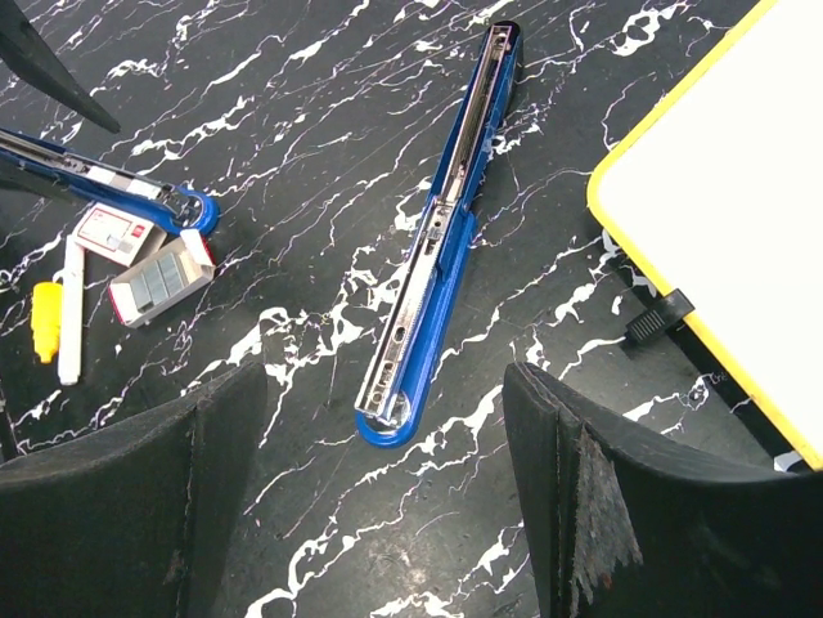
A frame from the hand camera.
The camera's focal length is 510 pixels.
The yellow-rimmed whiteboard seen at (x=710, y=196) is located 191 mm from the end effector's fingertips.
